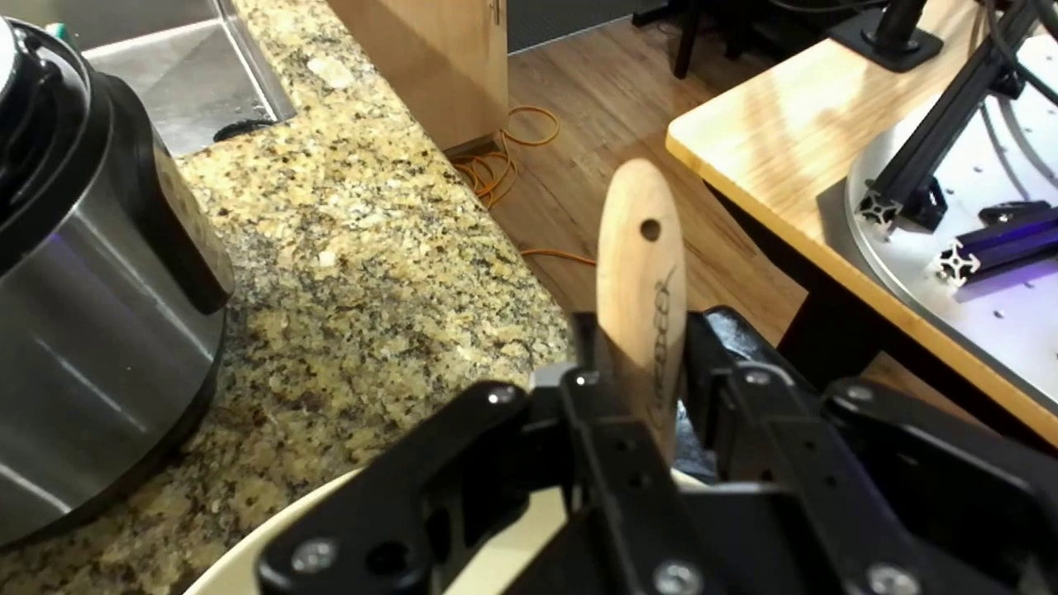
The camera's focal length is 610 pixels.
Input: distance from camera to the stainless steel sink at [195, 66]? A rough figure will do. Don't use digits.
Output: eighty-nine centimetres
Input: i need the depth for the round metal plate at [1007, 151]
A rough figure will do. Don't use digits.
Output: forty-eight centimetres
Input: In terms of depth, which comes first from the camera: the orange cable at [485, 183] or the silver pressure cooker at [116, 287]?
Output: the silver pressure cooker
